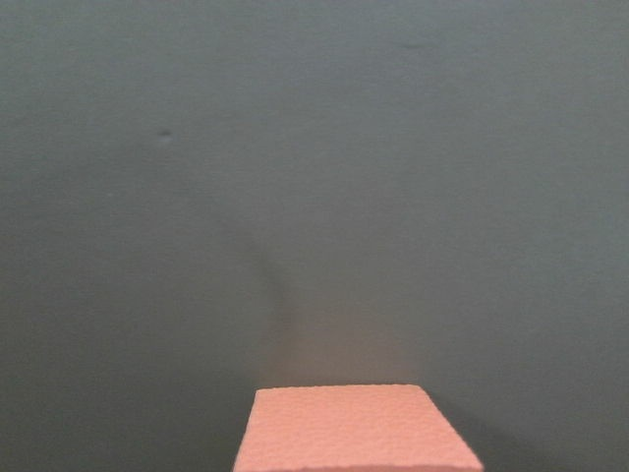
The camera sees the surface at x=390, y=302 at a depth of 163 millimeters.
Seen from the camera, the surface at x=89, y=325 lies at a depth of 160 millimeters.
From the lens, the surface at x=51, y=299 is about 160 millimeters away.
